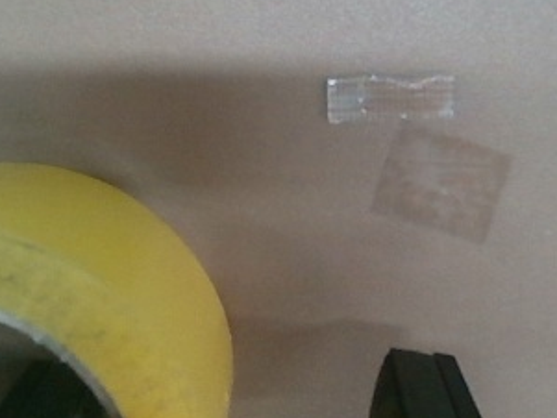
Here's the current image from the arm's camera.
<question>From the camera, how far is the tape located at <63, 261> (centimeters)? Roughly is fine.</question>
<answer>approx. 13 cm</answer>
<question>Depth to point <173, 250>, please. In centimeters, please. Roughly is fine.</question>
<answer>approx. 17 cm</answer>
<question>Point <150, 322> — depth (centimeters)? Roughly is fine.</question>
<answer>approx. 13 cm</answer>
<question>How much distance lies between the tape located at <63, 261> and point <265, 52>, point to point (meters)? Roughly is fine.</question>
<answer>approx. 0.07 m</answer>
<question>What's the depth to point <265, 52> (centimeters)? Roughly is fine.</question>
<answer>approx. 17 cm</answer>
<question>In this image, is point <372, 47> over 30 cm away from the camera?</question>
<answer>no</answer>
